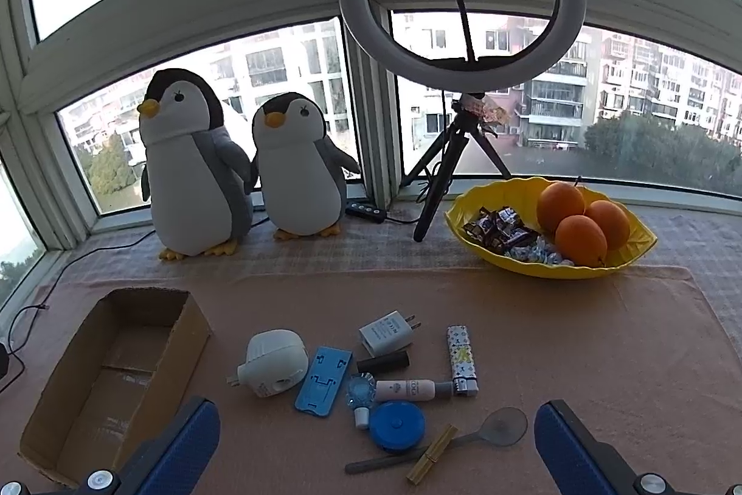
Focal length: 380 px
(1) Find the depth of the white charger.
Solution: 15.0 inches
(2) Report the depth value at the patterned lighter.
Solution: 14.2 inches
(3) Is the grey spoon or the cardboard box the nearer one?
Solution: the grey spoon
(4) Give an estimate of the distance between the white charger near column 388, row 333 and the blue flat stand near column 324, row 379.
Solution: 3.1 inches
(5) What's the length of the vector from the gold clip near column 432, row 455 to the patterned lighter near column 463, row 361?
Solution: 4.2 inches
